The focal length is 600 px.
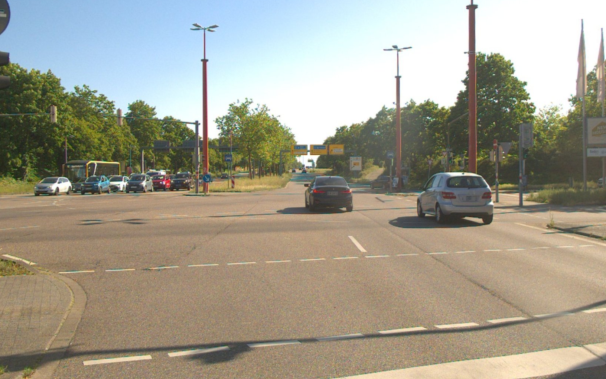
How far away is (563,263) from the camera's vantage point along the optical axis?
11.0m

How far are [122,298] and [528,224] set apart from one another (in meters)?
14.7

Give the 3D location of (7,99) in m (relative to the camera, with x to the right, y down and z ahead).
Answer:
(-30.63, -8.92, 61.57)

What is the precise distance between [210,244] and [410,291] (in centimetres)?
618

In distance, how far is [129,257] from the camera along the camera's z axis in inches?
453

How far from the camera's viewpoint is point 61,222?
19078 mm

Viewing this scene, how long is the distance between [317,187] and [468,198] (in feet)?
22.9

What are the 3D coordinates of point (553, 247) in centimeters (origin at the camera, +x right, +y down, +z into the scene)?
(558, 122, 1344)

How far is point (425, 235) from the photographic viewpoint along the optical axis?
15.7 metres

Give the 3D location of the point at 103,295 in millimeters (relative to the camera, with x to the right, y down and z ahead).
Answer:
(-2634, 1322, 7901)

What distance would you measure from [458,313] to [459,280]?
2.29 metres

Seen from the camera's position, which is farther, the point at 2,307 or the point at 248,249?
the point at 248,249

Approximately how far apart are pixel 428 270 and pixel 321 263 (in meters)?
1.88

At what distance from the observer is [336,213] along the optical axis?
2394 cm

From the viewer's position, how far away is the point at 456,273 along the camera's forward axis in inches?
385

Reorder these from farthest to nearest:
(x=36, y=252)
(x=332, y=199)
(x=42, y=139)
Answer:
1. (x=42, y=139)
2. (x=332, y=199)
3. (x=36, y=252)

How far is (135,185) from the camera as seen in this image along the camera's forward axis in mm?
50117

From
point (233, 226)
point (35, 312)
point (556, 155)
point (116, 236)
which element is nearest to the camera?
point (35, 312)

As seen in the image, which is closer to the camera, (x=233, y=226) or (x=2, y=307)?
(x=2, y=307)

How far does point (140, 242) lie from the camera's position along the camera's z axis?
13.7 m

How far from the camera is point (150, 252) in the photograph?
39.2 feet

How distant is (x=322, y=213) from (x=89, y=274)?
14.7 m

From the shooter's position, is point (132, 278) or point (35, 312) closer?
point (35, 312)
